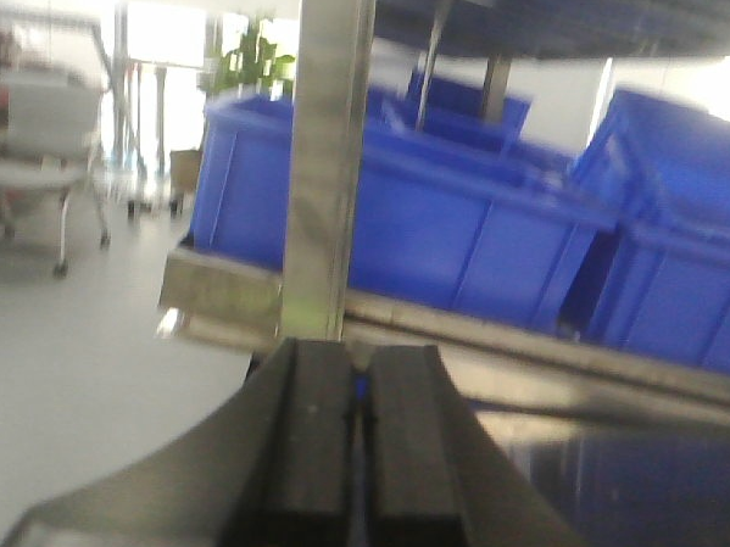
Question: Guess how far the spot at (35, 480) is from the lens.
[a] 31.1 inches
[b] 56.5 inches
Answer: b

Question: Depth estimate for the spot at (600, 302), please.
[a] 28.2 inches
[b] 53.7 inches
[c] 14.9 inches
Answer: a

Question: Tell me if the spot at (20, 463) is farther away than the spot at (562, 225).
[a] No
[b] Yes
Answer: b

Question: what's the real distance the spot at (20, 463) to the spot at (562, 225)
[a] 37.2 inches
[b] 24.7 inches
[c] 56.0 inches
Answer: c

